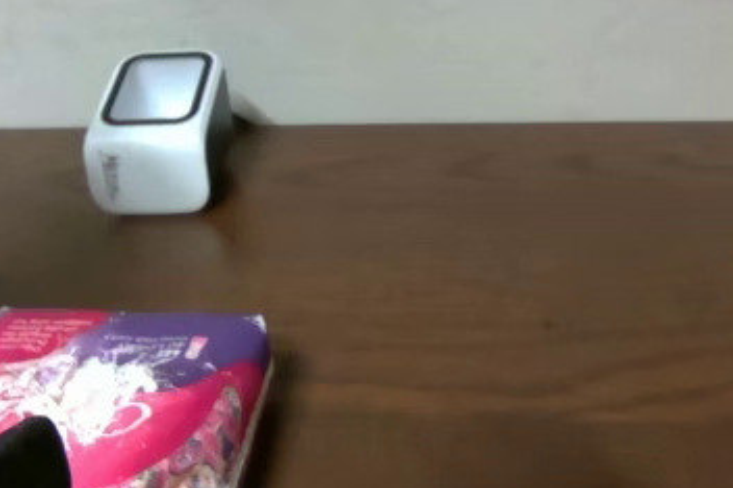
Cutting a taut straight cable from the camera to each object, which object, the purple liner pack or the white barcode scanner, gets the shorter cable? The purple liner pack.
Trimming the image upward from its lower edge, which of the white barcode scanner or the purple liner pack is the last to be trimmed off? The white barcode scanner.
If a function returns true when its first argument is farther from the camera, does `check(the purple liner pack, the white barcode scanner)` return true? No.
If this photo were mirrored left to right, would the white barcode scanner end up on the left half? No.
